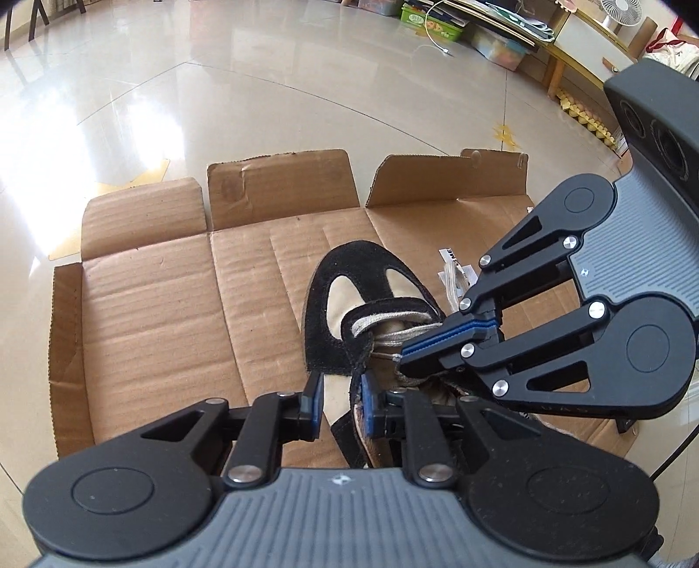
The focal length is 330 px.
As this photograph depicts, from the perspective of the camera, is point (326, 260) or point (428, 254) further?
point (428, 254)

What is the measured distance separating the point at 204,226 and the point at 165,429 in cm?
22.5

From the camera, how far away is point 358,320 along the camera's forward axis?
196 millimetres

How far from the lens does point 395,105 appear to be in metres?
0.461

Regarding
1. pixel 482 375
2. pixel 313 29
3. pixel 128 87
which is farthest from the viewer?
pixel 313 29

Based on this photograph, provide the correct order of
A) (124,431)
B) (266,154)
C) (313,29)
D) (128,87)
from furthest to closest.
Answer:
(313,29) > (128,87) > (266,154) > (124,431)

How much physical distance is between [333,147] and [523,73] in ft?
4.084

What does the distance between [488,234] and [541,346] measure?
27.1 centimetres

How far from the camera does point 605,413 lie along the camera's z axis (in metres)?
0.078

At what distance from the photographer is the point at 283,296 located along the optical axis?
0.831 ft

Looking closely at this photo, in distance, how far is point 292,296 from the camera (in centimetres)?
25.5

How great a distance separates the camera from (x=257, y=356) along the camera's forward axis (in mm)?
227

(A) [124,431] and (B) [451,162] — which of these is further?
(B) [451,162]

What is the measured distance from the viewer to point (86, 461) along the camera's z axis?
0.160 ft

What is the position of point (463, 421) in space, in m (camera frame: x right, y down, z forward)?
(0.036, 0.035, 0.084)

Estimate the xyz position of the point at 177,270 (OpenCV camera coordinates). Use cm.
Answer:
(-13.3, -2.5, 24.2)

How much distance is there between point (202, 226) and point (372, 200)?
0.165 meters

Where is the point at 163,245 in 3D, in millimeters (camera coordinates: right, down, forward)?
(-152, -48, 248)

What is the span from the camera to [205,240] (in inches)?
10.26

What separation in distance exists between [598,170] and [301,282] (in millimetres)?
901

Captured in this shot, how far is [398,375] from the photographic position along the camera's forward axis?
7.25 inches

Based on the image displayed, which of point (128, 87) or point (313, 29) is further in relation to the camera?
point (313, 29)

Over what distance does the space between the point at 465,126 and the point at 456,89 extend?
0.649 ft
